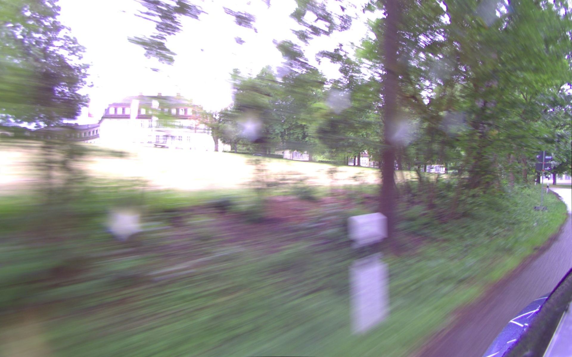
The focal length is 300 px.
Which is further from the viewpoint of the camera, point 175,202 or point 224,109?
point 224,109

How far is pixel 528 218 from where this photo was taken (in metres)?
10.2

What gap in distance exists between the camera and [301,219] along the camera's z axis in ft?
22.7

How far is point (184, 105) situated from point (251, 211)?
4.16 metres

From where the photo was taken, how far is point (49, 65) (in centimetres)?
304

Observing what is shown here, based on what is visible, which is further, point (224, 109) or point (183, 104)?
point (183, 104)

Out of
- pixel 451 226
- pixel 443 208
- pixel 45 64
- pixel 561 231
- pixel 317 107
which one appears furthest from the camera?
pixel 443 208

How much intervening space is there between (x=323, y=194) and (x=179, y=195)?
494 centimetres

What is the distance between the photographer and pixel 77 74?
323cm

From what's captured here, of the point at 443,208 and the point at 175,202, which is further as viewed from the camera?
the point at 443,208

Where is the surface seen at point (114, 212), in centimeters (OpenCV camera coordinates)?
(-315, 67, 554)

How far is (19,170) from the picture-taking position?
32.8 feet

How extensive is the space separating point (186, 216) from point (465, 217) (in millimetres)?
8383

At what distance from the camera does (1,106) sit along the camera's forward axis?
3651 millimetres

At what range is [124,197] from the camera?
5.45m

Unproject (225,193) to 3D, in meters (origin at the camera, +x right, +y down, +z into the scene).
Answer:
(-1.57, 0.50, 8.28)

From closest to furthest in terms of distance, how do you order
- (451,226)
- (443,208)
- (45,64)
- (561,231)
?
(45,64)
(451,226)
(561,231)
(443,208)

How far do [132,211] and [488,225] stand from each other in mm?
9717

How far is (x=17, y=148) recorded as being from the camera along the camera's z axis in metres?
18.7

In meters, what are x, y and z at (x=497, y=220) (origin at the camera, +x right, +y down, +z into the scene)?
(7.11, 1.43, 9.74)

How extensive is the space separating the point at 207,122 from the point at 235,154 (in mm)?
1396

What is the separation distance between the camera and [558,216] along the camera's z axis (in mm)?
10961

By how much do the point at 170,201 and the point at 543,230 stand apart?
9.73m
